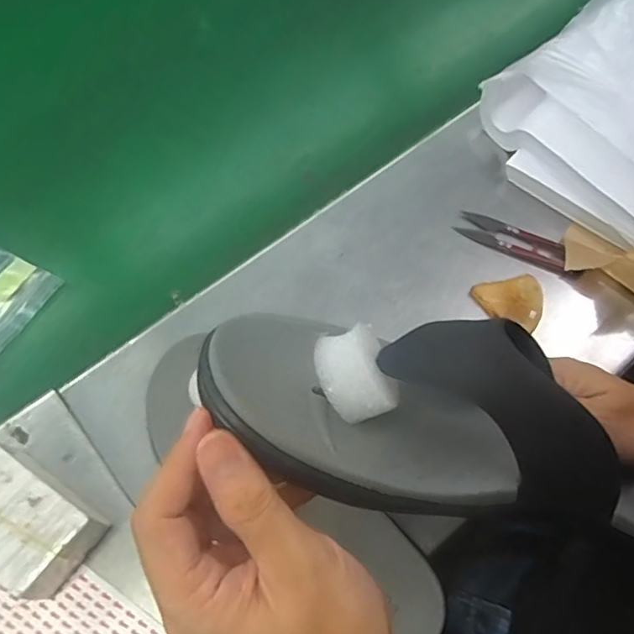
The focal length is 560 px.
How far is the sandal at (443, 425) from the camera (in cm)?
23.8
